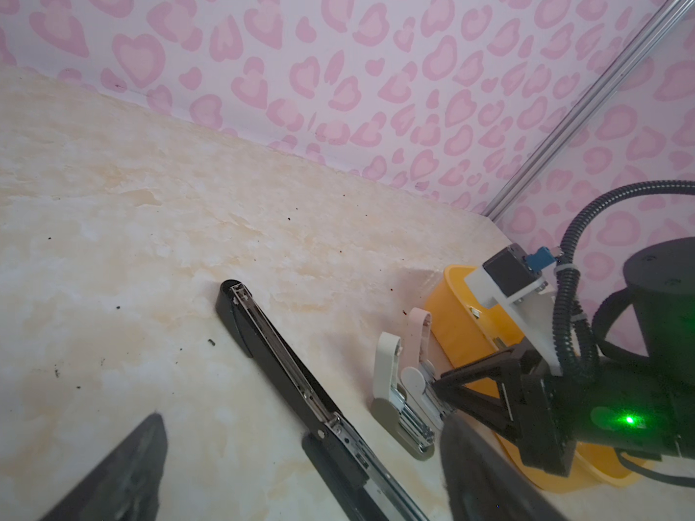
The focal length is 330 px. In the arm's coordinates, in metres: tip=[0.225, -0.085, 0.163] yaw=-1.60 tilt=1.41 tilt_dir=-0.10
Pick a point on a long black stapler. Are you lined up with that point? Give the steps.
Long black stapler: at (274, 354)
Where the gripper would land, going straight down: below the image
Offset right in the image: about 0.039 m
Offset up in the image: about 0.121 m
Image right, in the arm's axes = (cos(yaw), sin(yaw)) = (cos(-1.60), sin(-1.60)) = (-0.029, -1.000)
Image up, in the arm's axes = (-sin(yaw), cos(yaw)) = (1.000, -0.029)
Move = offset right * image right + offset up * image up = 0.039 * (-0.029, -1.000) + 0.121 * (1.000, -0.029) = (0.120, -0.043) m
Goal = tip + move = (0.225, -0.085) + (0.120, -0.043) = (0.345, -0.128) m
Length of the move = sqrt(0.120^2 + (-0.043)^2) = 0.127 m
Lined up (within 0.02 m)? 0.127 >= 0.02, so no
